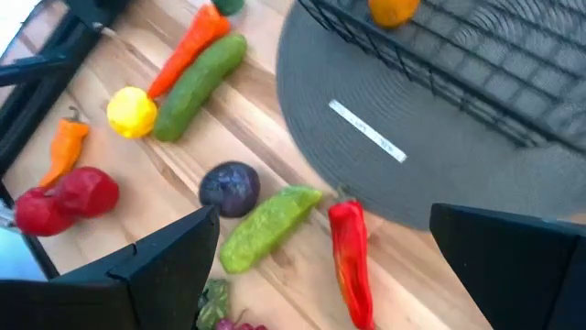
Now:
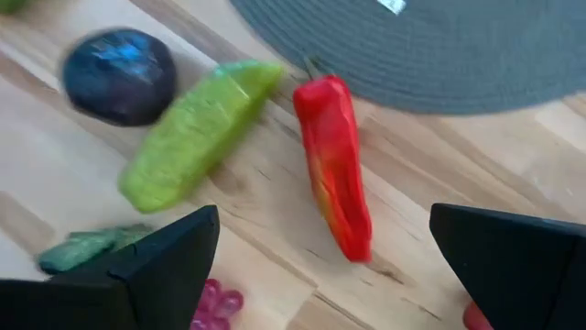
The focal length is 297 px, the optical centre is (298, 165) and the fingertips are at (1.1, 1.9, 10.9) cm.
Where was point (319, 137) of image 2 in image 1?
[340, 240]
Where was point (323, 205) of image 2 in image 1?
[341, 286]
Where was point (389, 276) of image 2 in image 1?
out of view
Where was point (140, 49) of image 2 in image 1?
[242, 177]
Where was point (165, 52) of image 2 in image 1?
[255, 178]
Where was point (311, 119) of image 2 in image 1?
[337, 227]
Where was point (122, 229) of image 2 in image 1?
[213, 281]
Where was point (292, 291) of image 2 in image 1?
out of view
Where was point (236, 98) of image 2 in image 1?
[292, 209]
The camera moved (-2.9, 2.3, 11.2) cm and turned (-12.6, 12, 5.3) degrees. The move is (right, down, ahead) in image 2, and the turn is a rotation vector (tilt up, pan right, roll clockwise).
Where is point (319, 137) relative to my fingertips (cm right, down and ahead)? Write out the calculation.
Same point in image 1: (340, 240)
Lens distortion: small
Corrected for the turn = (340, 240) rotated by (12.6, -12, -5.3) degrees = (281, 171)
Disparity in x = 281 − 319 = -38 px
Pixels from centre = 281 − 298 = -17 px
Depth = (focal length × move right − pixels from centre × move ahead) / disparity = (297 × (-2.9) − (-17) × 11.2) / (-38) = (-861.3 − (-190.4)) / (-38) = -670.9 / (-38) = 17.7 cm
Right of the camera = (x − centre x) × depth / focal length = (319 − 298) × 17.7 / 297 = 1.3 cm
Down from the camera = (y − centre y) × depth / focal length = (137 − 165) × 17.7 / 297 = -1.7 cm
From the fingertips = (right, down, depth) − fingertips = (1.3, -1.7, 17.7) − (1.1, 1.9, 10.9) = (0.2, -3.6, 6.8) cm
If I closed now, would that point be between the fingertips? no
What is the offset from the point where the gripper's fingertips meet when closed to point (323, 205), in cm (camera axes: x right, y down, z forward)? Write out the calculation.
Same point in image 1: (341, 286)
Lens distortion: small
Corrected for the turn = (341, 286) rotated by (12.6, -12, -5.3) degrees = (285, 213)
Disparity in x = 285 − 323 = -38 px
Pixels from centre = 285 − 298 = -13 px
Depth = (focal length × move right − pixels from centre × move ahead) / disparity = (297 × (-2.9) − (-13) × 11.2) / (-38) = (-861.3 − (-145.6)) / (-38) = -715.7 / (-38) = 18.8 cm
Right of the camera = (x − centre x) × depth / focal length = (323 − 298) × 18.8 / 297 = 1.6 cm
Down from the camera = (y − centre y) × depth / focal length = (205 − 165) × 18.8 / 297 = 2.5 cm
From the fingertips = (right, down, depth) − fingertips = (1.6, 2.5, 18.8) − (1.1, 1.9, 10.9) = (0.5, 0.6, 7.9) cm
If I closed now, would that point be between the fingertips? no
